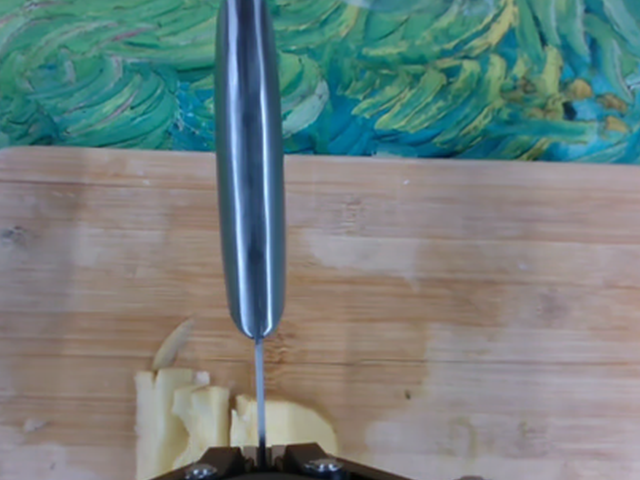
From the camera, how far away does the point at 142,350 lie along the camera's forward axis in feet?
1.095

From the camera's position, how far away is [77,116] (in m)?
0.358

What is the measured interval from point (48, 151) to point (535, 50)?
0.203m

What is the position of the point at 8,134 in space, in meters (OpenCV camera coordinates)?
(-0.128, -0.044, 0.357)

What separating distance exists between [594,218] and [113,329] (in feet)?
0.624

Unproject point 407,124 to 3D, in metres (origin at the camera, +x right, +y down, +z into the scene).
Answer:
(0.035, -0.048, 0.363)

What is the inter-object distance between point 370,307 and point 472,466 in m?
0.070

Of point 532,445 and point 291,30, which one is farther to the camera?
point 291,30

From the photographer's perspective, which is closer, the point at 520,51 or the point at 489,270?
the point at 489,270

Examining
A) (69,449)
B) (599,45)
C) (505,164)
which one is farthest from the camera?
(599,45)

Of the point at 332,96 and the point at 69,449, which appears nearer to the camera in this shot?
the point at 69,449

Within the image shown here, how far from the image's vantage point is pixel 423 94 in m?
0.367

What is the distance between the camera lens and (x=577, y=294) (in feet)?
1.131

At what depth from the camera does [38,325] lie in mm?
334

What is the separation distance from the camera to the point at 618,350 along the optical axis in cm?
34.3

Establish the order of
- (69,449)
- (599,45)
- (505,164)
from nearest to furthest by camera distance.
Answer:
(69,449) < (505,164) < (599,45)

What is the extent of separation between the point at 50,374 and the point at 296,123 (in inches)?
5.49

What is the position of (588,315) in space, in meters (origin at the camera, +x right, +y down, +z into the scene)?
(0.101, 0.028, 0.344)

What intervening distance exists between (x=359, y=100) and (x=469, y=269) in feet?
0.271

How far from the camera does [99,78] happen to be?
36.1 cm

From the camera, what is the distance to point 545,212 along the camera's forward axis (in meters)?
0.349

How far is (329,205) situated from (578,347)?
0.109 meters

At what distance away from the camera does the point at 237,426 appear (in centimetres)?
31.5
